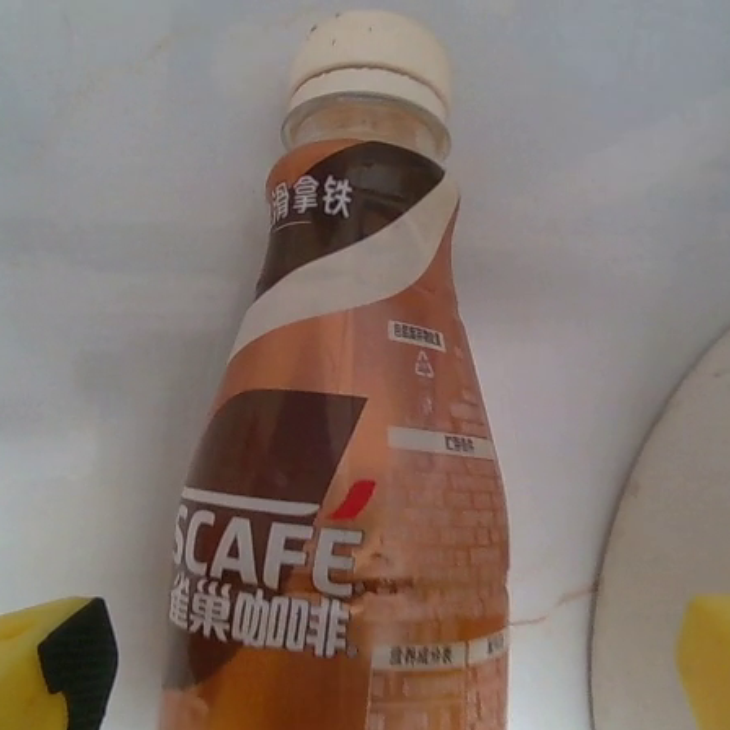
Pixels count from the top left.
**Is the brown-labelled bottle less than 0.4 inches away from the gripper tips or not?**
No

